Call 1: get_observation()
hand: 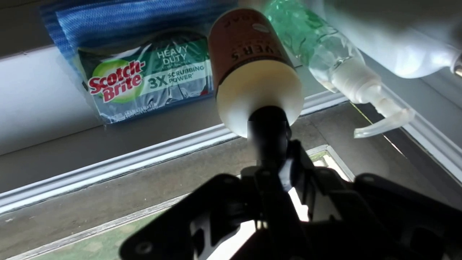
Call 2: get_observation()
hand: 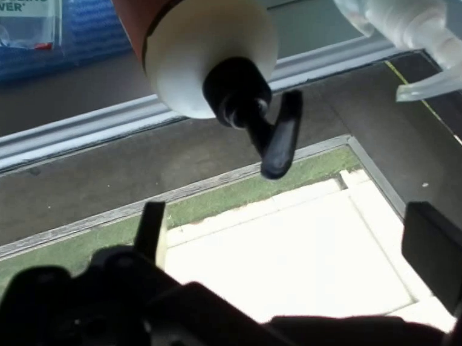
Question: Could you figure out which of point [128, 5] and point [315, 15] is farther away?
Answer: point [315, 15]

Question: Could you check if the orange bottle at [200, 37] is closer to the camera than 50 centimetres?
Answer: yes

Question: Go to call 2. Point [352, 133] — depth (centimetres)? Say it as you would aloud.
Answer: forty-two centimetres

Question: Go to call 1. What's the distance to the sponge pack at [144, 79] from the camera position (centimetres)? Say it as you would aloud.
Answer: twenty-seven centimetres

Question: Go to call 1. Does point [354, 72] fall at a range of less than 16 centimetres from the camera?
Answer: no

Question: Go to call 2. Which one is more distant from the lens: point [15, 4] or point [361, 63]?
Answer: point [361, 63]

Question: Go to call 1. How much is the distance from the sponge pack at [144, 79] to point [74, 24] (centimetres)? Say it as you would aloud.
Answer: seven centimetres

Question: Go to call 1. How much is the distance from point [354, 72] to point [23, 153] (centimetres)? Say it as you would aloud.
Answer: thirty-five centimetres

